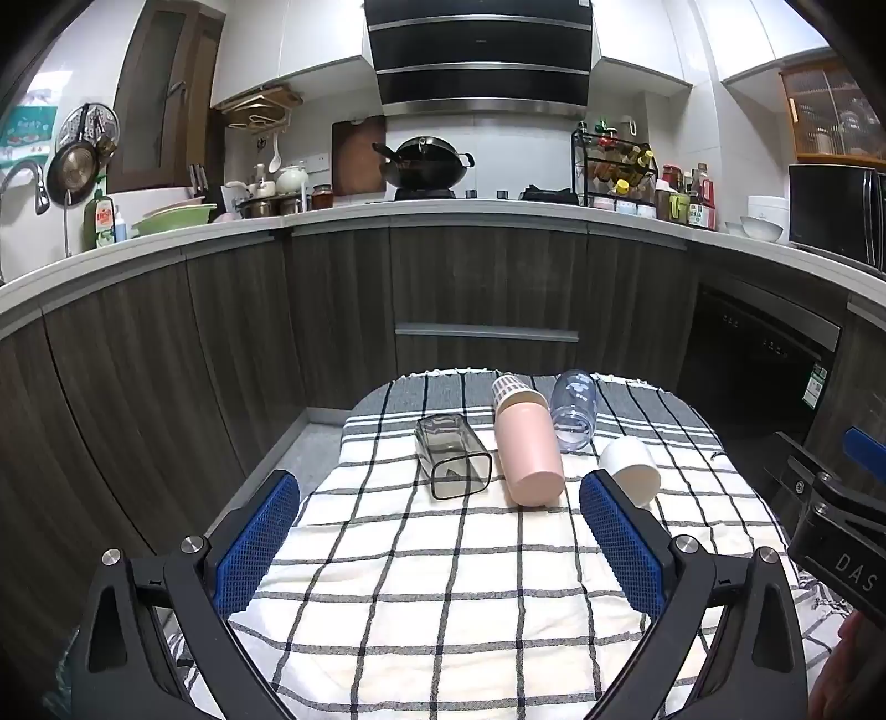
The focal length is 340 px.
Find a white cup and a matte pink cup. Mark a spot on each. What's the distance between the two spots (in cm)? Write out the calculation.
White cup: at (626, 458), depth ≈ 31.1 cm
Matte pink cup: at (530, 461), depth ≈ 32.9 cm
Gap in the image plane ≈ 10.3 cm
Depth gap = 32.9 - 31.1 = 1.8 cm
Total distance = √(gap in the image plane² + depth gap²) = √(10.3² + 1.8²) = 10.5 cm
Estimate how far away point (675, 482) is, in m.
0.343
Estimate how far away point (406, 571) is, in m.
0.269
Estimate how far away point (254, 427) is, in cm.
94.8
